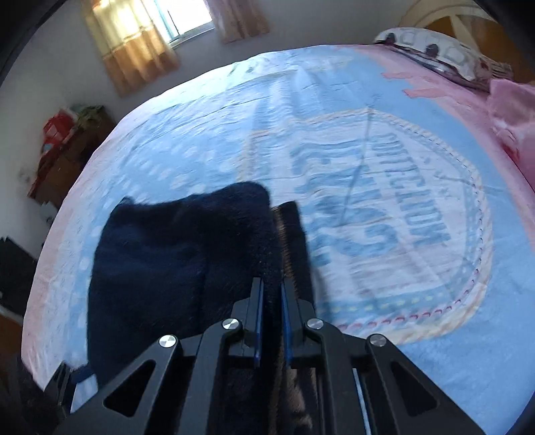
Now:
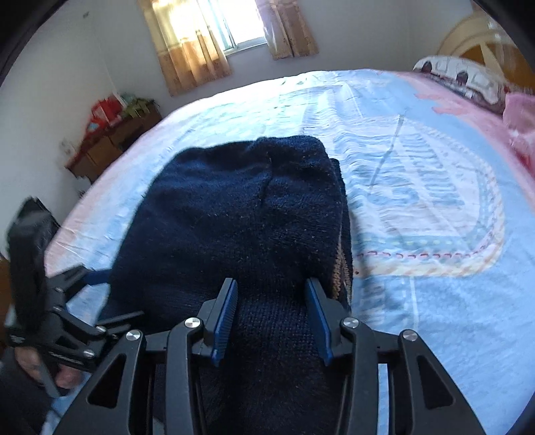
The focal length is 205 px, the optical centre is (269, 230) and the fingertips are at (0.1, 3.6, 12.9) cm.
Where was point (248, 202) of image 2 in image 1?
[185, 309]
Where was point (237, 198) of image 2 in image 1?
[173, 301]
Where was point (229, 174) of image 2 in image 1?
[163, 254]
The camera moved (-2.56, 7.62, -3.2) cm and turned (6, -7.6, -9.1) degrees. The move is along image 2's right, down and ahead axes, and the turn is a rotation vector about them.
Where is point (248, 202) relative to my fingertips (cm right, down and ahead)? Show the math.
Match in image 1: (185, 309)
Lens distortion: noticeable, but triangulation still works here
Without the rotation = (185, 309) rotated by (-6, 7.6, 9.1) degrees = (200, 318)
Shift in y = 318 − 202 = 116 px
Pixels from centre = 318 − 230 = 88 px
Depth = (focal length × move down − pixels from centre × move ahead) ÷ shift = (205 × 7.62 − 88 × (-3.2)) ÷ 116 = (1562.1 − (-281.6)) ÷ 116 = 1843.7 ÷ 116 = 15.9 cm
Right of the camera = (x − centre x) × depth ÷ focal length = (248 − 269) × 15.9 ÷ 205 = -1.6 cm
Down from the camera = (y − centre y) × depth ÷ focal length = (202 − 230) × 15.9 ÷ 205 = -2.2 cm
Offset = (right, down, depth) − fingertips = (-1.6, -2.2, 15.9) − (0.1, 3.6, 12.9) = (-1.7, -5.8, 3.0) cm
Between the fingers? no
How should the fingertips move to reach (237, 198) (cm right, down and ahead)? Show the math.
Match in image 1: (173, 301)
Lens distortion: noticeable, but triangulation still works here
Without the rotation = (173, 301) rotated by (-6, 7.6, 9.1) degrees = (190, 307)
Shift in y = 307 − 198 = 109 px
Pixels from centre = 307 − 230 = 77 px
Depth = (focal length × move down − pixels from centre × move ahead) ÷ shift = (205 × 7.62 − 77 × (-3.2)) ÷ 109 = (1562.1 − (-246.4)) ÷ 109 = 1808.5 ÷ 109 = 16.6 cm
Right of the camera = (x − centre x) × depth ÷ focal length = (237 − 269) × 16.6 ÷ 205 = -2.6 cm
Down from the camera = (y − centre y) × depth ÷ focal length = (198 − 230) × 16.6 ÷ 205 = -2.6 cm
Offset = (right, down, depth) − fingertips = (-2.6, -2.6, 16.6) − (0.1, 3.6, 12.9) = (-2.7, -6.2, 3.7) cm
Between the fingers? no
